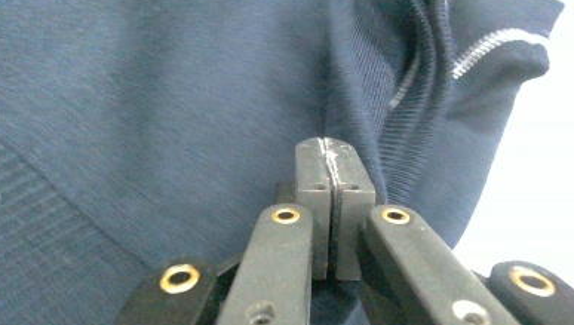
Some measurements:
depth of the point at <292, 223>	7.2 centimeters
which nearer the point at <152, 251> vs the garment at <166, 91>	the point at <152, 251>
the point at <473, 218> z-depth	13.3 centimeters
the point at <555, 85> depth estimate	19.5 centimeters
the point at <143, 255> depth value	11.1 centimeters
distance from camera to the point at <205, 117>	13.1 centimeters
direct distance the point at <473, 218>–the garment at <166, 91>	13.9 centimeters
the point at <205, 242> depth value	10.1 centimeters
